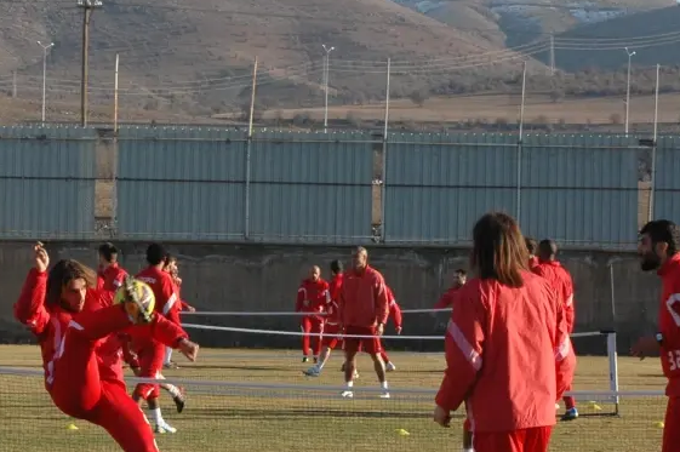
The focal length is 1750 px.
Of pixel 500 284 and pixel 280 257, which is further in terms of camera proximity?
pixel 280 257

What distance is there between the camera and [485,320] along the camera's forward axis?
334 inches

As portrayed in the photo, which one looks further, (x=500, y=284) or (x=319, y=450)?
(x=319, y=450)

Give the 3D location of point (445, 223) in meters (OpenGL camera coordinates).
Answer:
(2.40, 0.05, -40.09)

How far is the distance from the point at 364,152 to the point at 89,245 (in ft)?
21.8

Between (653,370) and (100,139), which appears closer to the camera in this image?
(653,370)

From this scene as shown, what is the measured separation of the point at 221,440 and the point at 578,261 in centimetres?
2321

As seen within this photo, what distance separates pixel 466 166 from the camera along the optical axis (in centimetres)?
4009

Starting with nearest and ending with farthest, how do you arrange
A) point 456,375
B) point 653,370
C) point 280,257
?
point 456,375 < point 653,370 < point 280,257

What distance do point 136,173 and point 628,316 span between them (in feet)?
38.1

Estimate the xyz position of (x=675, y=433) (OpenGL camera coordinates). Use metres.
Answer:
(2.03, -1.26, -10.68)

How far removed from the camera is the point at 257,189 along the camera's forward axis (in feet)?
131

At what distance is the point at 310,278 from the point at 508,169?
8.72m

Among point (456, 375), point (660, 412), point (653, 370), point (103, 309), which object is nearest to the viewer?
point (456, 375)

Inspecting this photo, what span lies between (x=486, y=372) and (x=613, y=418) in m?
12.8

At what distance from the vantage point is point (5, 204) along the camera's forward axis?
39748 millimetres

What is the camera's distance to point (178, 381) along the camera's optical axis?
11.8 m

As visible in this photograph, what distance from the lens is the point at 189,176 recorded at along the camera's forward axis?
39969mm

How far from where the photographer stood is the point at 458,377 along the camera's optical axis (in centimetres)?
846

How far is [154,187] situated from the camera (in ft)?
131

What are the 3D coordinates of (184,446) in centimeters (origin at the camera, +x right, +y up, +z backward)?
(-151, -215, -1687)

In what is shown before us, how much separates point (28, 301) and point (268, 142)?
2709cm

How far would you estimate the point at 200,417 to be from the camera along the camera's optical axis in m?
20.2
